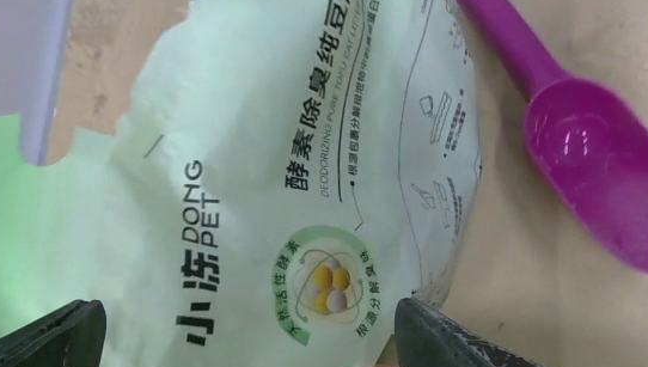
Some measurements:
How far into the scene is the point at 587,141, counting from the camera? 0.330 m.
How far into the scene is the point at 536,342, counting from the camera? 0.330 m.
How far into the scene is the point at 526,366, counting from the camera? 0.099 m.
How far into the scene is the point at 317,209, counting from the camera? 0.199 m.
